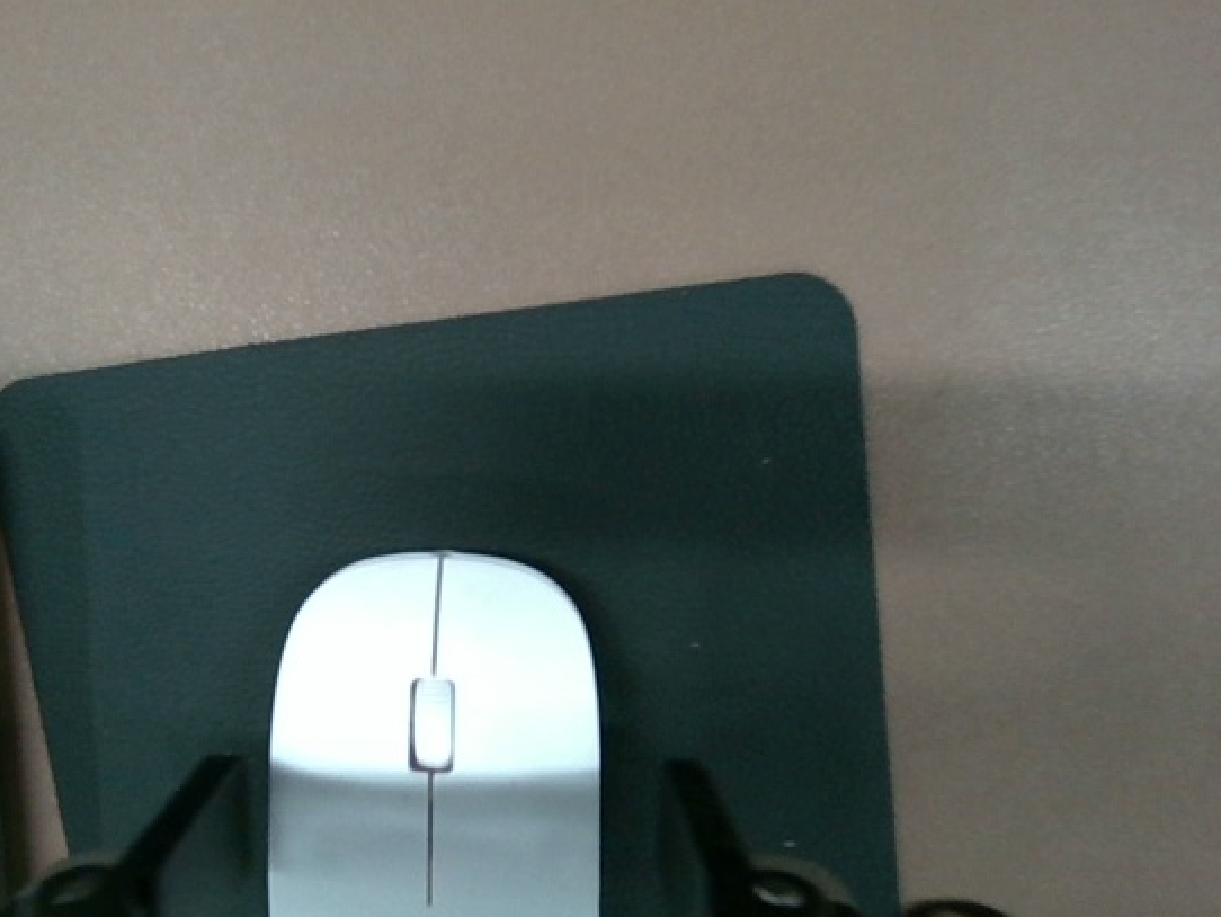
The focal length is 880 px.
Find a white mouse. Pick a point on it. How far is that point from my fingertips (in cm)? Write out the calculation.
Where the fingertips would meet: at (452, 824), depth: about 16.4 cm
White mouse: at (438, 715), depth: about 14.6 cm
Ahead = object depth - fingertip depth = 14.6 - 16.4 = -1.8 cm
Right of the fingertips: about -0.1 cm
Down from the fingertips: about -2.5 cm
Straight-line distance = sqrt(ahead^2 + right^2 + down^2) = sqrt((-1.8)^2 + (-0.1)^2 + (-2.5)^2) = 3.1 cm
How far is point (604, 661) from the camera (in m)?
0.165
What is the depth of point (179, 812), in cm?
13.4
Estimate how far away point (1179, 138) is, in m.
0.150
